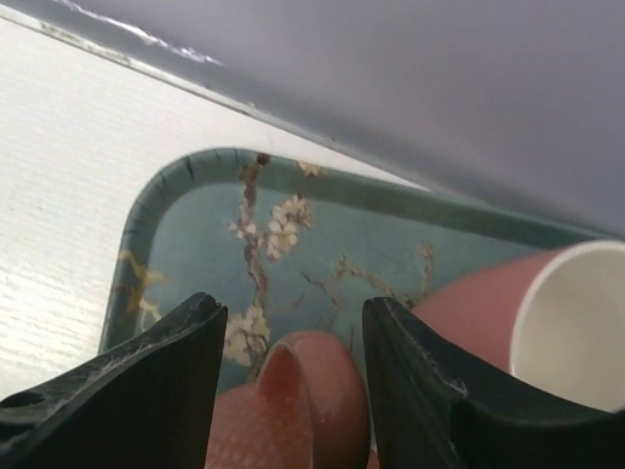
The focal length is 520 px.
Question: Is the mug at <582, 318> on the gripper's right or left side?
Answer: Right

Question: Tell me the distance between the camera and the mug at <582, 318>.
Answer: 7.5 inches

